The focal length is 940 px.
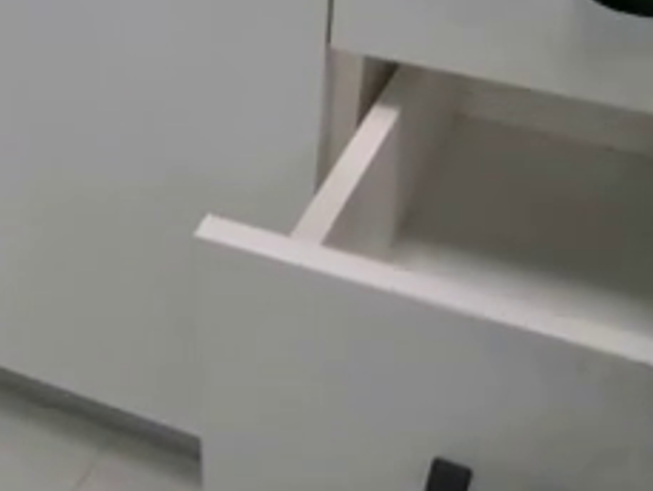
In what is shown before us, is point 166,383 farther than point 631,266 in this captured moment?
Yes

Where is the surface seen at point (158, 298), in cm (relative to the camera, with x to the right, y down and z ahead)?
(-13.9, 4.5, 76.1)

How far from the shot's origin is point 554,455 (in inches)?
17.08

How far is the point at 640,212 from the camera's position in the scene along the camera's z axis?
748mm

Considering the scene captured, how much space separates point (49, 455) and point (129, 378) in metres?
0.168

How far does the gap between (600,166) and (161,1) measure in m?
0.387

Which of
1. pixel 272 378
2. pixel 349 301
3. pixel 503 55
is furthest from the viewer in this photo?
pixel 503 55

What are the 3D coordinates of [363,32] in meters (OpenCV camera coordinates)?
(0.021, -0.126, 0.569)

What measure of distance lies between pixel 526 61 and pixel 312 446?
0.249 meters

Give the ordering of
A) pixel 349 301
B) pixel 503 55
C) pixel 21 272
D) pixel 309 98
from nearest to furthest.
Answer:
1. pixel 349 301
2. pixel 503 55
3. pixel 309 98
4. pixel 21 272

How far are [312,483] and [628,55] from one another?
291 mm

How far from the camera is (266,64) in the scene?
0.603 meters

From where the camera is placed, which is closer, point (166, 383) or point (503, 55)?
point (503, 55)

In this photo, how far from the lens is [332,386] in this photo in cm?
45.9

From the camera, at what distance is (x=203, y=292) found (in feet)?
1.476

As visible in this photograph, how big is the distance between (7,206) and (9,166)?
0.141 ft

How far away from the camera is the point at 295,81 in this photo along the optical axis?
1.977 feet

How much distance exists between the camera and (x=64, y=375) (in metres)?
0.862

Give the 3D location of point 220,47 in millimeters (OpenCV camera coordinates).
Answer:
(-69, -127, 607)

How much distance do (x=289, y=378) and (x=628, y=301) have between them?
314 millimetres

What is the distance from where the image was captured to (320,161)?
633 millimetres

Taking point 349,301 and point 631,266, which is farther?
point 631,266

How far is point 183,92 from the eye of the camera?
63.7 cm
